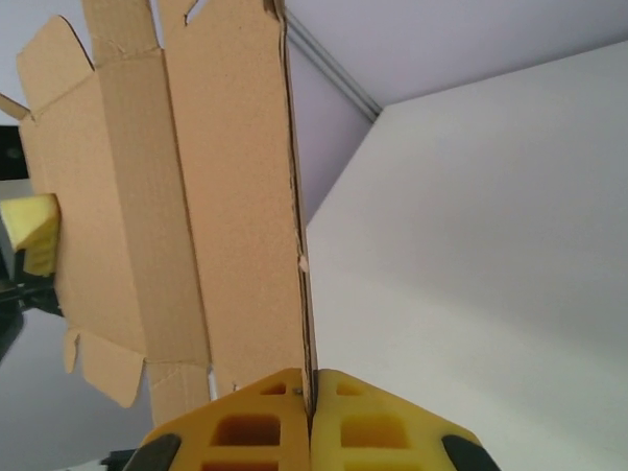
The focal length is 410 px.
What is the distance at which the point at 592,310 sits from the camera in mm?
333

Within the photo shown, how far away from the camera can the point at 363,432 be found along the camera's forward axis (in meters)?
0.07

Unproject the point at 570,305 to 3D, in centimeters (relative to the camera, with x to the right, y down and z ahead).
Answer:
(22.1, 6.0, 34.9)

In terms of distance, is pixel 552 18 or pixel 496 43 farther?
pixel 496 43

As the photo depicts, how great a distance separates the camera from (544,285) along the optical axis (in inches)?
14.87

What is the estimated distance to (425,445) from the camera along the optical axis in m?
0.06

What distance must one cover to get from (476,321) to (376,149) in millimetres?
477

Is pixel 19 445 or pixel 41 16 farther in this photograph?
pixel 19 445

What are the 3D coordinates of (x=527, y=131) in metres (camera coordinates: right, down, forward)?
(0.268, -0.131, 0.511)

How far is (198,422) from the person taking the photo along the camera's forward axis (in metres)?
0.07

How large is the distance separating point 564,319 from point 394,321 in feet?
0.64

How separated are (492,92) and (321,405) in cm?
65.4

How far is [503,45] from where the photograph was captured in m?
0.58

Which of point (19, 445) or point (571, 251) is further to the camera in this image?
point (19, 445)

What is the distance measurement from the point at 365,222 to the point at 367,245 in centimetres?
5.5

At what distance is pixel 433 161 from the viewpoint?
0.63m

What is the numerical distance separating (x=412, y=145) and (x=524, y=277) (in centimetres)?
37.1

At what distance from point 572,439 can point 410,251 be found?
0.962ft

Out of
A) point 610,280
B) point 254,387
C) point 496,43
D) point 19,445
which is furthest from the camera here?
point 19,445

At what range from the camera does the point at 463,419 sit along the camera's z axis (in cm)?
36.1

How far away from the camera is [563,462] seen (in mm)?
288

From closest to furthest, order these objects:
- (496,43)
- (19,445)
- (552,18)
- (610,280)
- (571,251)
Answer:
(610,280), (571,251), (552,18), (496,43), (19,445)

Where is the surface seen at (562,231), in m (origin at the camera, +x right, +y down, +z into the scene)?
(0.242, -0.004, 0.395)
